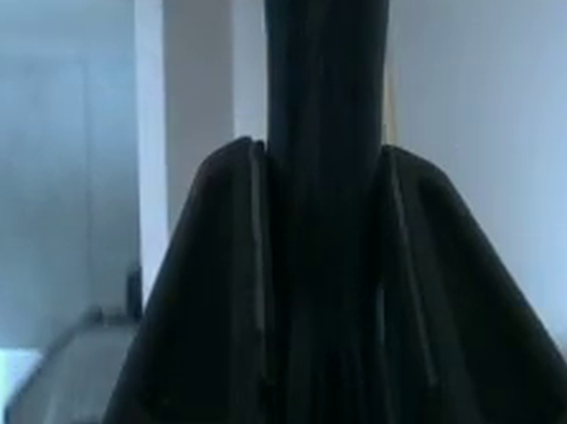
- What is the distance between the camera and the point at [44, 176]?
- 113.9 centimetres
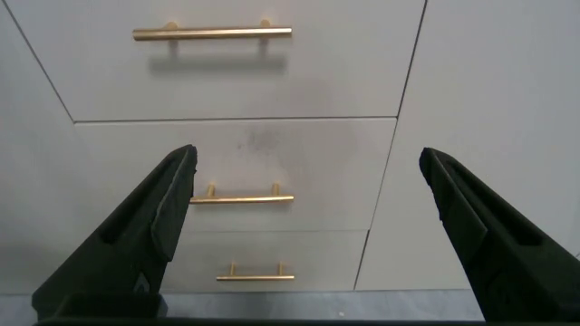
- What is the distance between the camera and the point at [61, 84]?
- 31.5 centimetres
